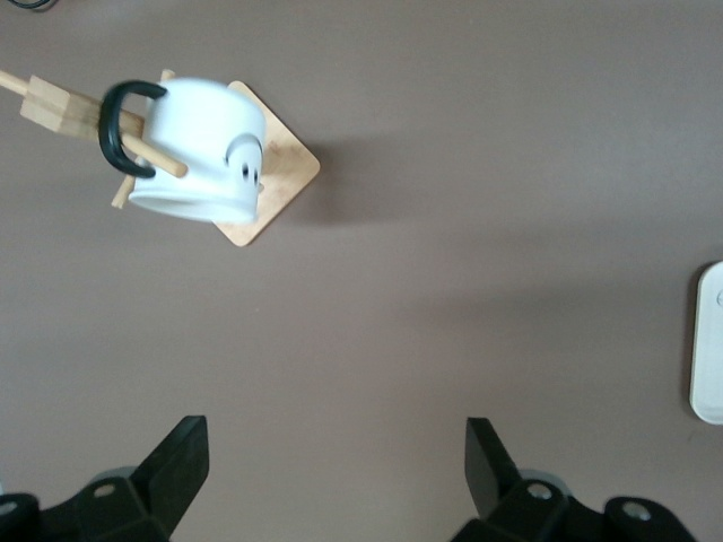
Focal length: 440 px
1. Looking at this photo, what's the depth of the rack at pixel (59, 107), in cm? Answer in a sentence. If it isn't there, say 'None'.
Its depth is about 26.5 cm.
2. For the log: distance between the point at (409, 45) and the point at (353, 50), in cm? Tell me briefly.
Around 7.3 cm.
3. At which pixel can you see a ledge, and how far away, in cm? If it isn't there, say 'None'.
None
